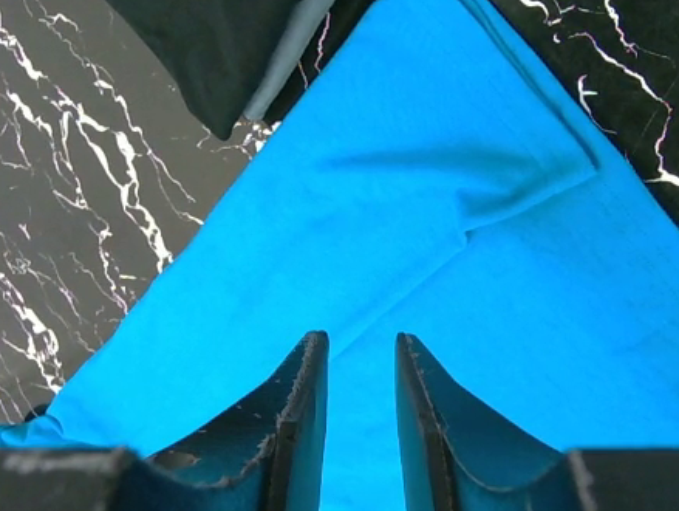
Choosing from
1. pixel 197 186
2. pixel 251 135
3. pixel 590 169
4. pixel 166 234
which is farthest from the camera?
pixel 166 234

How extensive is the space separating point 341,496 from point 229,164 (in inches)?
8.65

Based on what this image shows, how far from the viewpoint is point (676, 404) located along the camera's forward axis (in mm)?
259

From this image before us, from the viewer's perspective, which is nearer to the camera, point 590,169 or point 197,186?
point 590,169

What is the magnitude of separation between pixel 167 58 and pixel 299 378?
0.277 m

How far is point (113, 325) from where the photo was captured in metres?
0.480

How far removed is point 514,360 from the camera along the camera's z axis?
29.7 centimetres

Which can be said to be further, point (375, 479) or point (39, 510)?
point (375, 479)

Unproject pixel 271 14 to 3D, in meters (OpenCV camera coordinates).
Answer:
(-0.030, -0.107, 0.273)

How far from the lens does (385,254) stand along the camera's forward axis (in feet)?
1.052

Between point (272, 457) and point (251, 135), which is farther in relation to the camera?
point (251, 135)

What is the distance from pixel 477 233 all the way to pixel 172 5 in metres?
0.192

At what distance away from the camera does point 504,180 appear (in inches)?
10.76

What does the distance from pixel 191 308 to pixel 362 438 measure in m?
0.145

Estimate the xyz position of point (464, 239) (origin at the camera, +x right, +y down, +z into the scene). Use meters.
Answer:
(0.061, -0.008, 0.293)

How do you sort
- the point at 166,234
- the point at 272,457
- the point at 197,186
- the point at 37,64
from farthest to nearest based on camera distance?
the point at 37,64
the point at 166,234
the point at 197,186
the point at 272,457

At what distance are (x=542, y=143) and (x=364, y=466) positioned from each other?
8.69 inches

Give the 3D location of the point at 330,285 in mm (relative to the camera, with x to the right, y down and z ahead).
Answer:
(-5, 17, 346)

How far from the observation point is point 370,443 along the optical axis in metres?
0.361

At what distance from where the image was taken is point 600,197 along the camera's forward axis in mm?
255

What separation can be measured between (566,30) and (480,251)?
0.344ft

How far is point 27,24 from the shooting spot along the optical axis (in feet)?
1.455

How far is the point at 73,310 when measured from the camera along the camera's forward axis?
505mm
